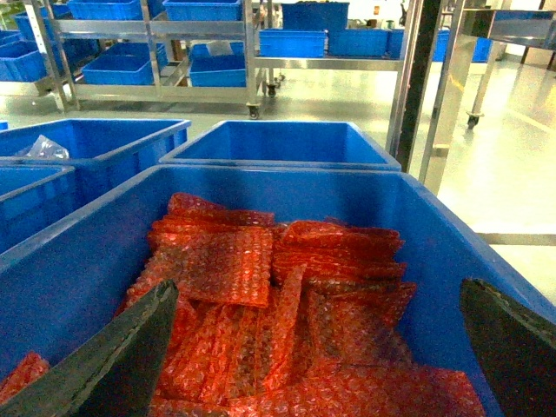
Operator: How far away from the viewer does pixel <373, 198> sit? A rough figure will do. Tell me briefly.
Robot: Estimated at 48 centimetres.
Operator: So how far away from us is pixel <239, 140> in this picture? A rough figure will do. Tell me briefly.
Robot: Depth: 92 centimetres.
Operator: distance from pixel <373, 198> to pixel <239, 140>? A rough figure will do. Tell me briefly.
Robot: Best guess: 53 centimetres.
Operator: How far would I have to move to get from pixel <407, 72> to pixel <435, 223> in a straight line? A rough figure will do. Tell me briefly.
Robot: About 46 centimetres, straight-line.
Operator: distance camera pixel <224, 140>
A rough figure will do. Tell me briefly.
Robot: I'd say 85 centimetres.
